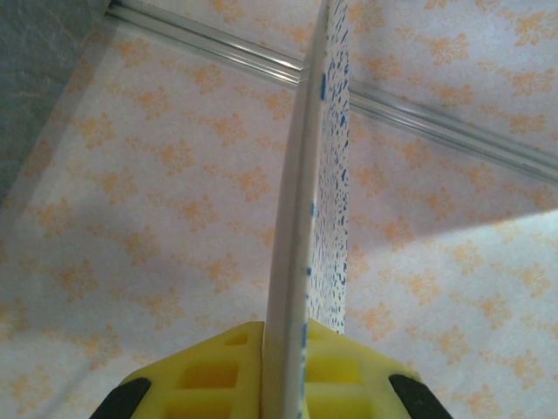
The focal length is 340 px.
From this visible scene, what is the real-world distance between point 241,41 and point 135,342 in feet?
1.556

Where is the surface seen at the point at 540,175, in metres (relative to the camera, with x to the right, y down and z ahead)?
(0.468, -0.062, 0.597)

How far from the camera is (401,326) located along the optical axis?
520 millimetres

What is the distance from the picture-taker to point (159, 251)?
0.489m

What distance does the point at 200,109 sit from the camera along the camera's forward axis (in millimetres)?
541

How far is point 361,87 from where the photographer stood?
0.554 metres

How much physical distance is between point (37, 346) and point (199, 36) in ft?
1.640

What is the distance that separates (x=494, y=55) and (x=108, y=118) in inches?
21.40

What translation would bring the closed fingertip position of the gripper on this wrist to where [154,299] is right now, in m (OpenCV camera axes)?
(-0.168, 0.090, 0.382)

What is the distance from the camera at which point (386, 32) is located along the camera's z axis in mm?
452

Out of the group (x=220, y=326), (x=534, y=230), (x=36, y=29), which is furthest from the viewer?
(x=534, y=230)

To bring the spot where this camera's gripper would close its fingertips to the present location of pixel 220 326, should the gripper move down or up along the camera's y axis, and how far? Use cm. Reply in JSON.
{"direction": "down", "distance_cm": 12.8}

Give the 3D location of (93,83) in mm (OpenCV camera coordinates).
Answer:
(-280, -196, 525)

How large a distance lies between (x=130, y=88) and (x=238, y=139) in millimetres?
186

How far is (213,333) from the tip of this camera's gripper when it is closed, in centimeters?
41.8

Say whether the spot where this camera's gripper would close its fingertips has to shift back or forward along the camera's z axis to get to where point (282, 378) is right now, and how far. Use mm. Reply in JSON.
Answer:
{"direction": "back", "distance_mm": 33}

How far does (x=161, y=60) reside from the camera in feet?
1.798

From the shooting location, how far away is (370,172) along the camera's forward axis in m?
0.562

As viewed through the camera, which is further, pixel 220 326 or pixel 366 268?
pixel 366 268

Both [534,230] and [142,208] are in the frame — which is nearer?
[142,208]

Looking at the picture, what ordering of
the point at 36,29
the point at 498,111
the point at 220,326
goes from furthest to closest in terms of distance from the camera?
1. the point at 498,111
2. the point at 220,326
3. the point at 36,29

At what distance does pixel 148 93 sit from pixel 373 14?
0.345 meters

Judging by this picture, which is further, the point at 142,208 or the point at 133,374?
the point at 142,208

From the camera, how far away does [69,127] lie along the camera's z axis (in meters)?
0.506

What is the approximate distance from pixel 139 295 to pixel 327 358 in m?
0.458

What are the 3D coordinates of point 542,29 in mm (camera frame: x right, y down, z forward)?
(303, -204, 385)

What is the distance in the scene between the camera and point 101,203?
0.491 m
